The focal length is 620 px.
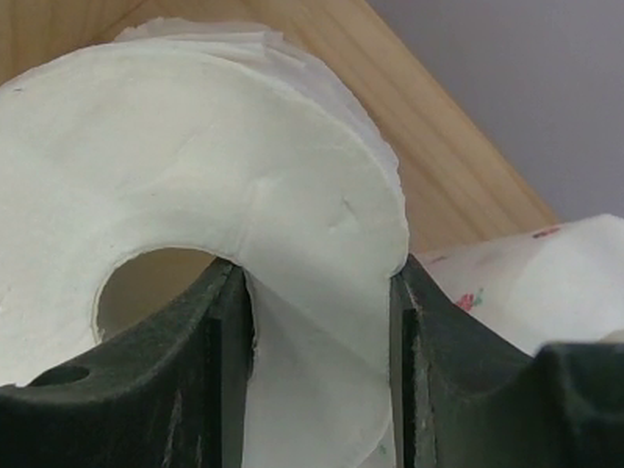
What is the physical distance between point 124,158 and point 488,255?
0.127 m

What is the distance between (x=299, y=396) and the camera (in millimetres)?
139

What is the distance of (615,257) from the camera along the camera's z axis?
0.188 meters

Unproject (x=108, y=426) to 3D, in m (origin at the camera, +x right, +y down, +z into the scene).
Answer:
(-0.019, 0.018, 0.060)

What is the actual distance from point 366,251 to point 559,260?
8.3 cm

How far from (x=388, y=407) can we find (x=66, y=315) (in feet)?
0.237

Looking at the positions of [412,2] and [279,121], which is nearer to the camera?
[279,121]

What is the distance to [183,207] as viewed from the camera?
123 mm

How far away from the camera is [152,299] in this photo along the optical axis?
0.139 meters

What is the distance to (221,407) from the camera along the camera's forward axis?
0.105 meters

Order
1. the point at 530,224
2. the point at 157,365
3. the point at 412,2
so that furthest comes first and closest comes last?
the point at 412,2 → the point at 530,224 → the point at 157,365

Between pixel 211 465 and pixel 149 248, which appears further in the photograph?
pixel 149 248

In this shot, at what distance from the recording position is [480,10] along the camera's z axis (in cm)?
40.4

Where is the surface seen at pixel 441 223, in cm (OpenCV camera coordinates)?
(6.4, -0.6, 30.1)

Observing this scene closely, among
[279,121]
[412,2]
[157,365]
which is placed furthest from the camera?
[412,2]

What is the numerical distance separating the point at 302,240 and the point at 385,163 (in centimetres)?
2.3

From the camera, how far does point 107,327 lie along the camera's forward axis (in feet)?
0.442

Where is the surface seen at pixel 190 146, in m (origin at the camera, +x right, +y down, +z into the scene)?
(-0.023, -0.017, 0.119)

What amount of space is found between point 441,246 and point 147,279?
0.626ft

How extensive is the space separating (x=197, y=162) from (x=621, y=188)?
0.432 meters

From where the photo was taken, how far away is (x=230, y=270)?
127 millimetres

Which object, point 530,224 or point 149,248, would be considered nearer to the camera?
point 149,248

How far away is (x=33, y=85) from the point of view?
114mm
